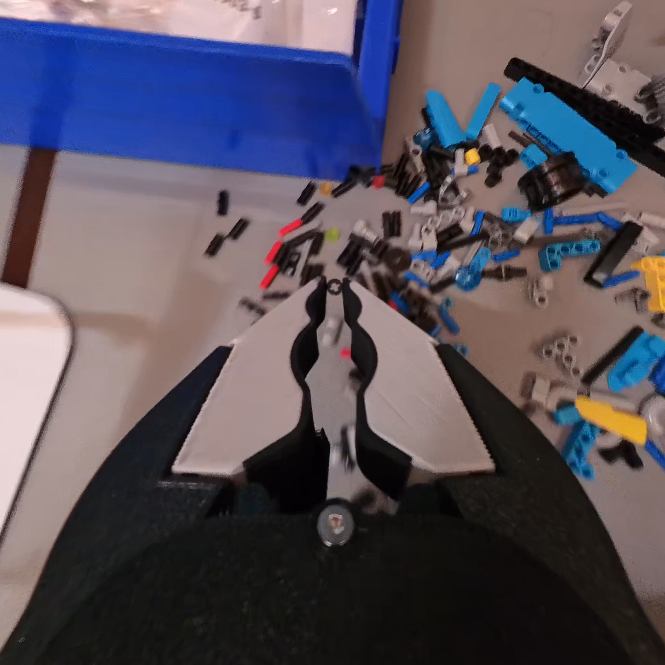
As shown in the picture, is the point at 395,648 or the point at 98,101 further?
the point at 98,101

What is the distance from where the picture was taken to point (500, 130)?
0.653 ft

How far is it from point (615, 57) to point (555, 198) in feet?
0.36

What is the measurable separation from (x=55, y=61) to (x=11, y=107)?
0.234 feet

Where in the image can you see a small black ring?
[334,285]

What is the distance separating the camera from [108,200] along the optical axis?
210mm

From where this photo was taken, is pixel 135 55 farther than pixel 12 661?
Yes

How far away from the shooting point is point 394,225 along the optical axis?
0.19m

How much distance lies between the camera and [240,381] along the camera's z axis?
0.08m

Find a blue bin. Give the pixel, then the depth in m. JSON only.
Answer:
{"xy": [161, 108], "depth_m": 0.145}

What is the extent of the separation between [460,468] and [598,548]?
2.2 cm

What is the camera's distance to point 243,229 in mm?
204

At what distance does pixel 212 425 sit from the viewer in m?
0.07

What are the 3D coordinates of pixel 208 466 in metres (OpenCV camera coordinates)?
(-0.024, 0.026, 0.066)

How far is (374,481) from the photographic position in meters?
0.08

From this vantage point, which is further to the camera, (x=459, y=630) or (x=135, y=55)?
(x=135, y=55)

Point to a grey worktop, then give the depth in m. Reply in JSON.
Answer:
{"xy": [650, 549], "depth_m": 0.183}

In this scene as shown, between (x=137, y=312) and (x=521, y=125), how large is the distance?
10.58 inches

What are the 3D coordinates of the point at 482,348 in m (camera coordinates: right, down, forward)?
(0.089, 0.008, 0.193)

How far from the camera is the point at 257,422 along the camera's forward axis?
0.07 m
